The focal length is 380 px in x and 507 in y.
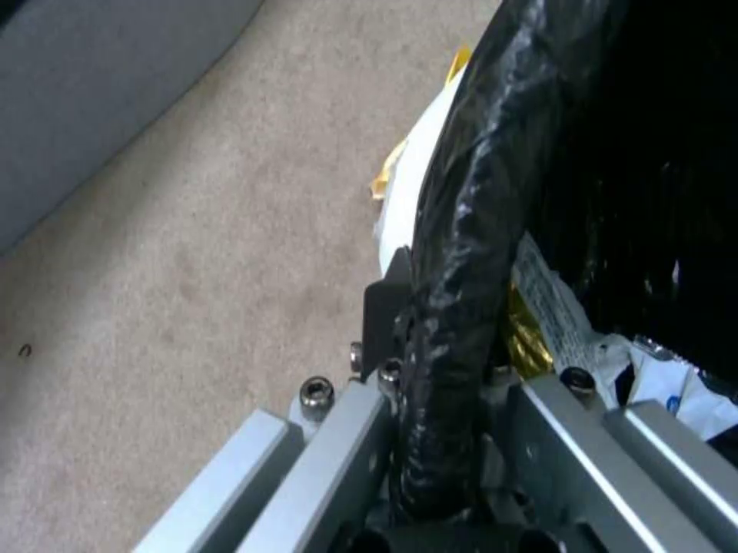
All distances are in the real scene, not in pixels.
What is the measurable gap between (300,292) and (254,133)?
8.36 inches

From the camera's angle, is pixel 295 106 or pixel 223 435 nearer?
pixel 223 435

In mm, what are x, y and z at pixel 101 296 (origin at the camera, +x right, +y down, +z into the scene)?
(-357, 18, 498)

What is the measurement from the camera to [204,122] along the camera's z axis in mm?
569

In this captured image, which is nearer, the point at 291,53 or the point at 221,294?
the point at 221,294

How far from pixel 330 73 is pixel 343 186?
0.516ft

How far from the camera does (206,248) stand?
0.499 metres

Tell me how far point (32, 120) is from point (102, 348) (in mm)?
230

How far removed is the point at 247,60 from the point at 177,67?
103 millimetres

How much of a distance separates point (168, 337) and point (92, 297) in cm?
13.1

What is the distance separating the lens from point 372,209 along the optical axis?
18.96 inches

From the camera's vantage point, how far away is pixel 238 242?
1.622 feet

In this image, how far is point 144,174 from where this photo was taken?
55.3 cm

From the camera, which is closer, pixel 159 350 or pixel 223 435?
pixel 223 435

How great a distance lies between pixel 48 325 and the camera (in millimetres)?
495

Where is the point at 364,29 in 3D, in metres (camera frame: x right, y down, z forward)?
(-0.006, -0.293, 0.584)

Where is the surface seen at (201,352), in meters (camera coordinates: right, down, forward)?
(-0.203, 0.067, 0.454)

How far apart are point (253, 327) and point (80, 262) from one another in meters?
0.279

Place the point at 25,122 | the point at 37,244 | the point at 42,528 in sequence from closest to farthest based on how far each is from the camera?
the point at 42,528 < the point at 25,122 < the point at 37,244

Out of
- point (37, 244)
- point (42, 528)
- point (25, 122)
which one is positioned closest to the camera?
point (42, 528)

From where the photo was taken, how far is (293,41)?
1.959 ft

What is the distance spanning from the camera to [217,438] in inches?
16.49

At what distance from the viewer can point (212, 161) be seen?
1.782 feet
